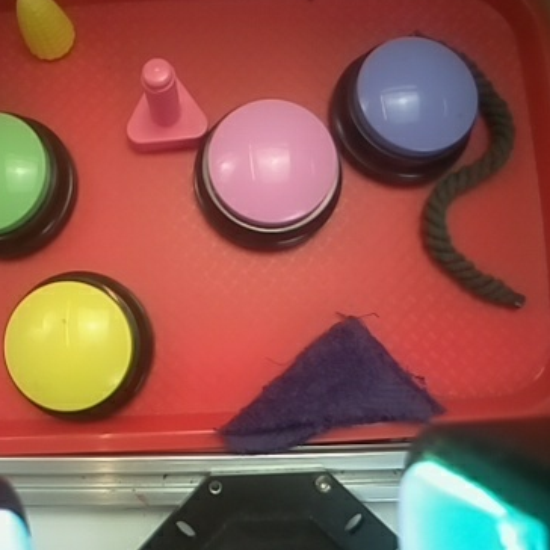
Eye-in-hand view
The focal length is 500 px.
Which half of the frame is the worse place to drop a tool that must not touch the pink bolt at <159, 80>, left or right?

left

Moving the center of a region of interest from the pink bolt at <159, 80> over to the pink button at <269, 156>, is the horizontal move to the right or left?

right

